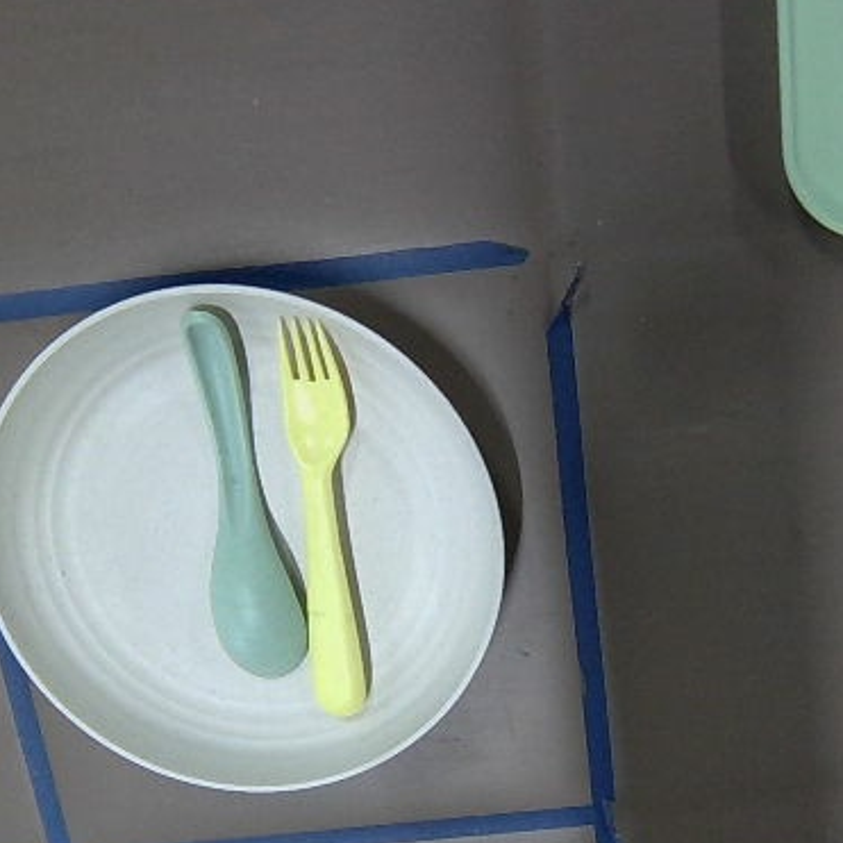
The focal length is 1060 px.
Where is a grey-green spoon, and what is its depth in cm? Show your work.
Position in the image: (244, 523)
Opposite edges: (198, 313), (271, 678)
Size in pixels = √((271 - 198)² + (678 - 313)²) = 372 px
True size ≈ 14.9 cm
Depth = focal length · true size / size in pixels = 1060 · 14.9 / 372 = 42.5 cm
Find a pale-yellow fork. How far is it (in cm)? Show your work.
Position in the image: (326, 523)
Opposite edges: (309, 318), (349, 716)
Size in pixels = √((349 - 309)² + (716 - 318)²) = 400 px
True size ≈ 16.0 cm
Depth = focal length · true size / size in pixels = 1060 · 16.0 / 400 = 42.4 cm
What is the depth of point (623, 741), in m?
0.457
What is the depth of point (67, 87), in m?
0.377
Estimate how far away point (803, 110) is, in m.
0.378
